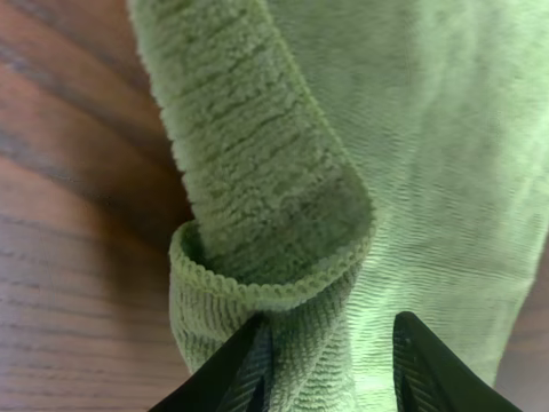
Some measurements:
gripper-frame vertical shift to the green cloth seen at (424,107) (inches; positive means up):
1.7
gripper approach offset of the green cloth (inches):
3.6
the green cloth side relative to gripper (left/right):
right
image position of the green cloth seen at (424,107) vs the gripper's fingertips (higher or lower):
higher
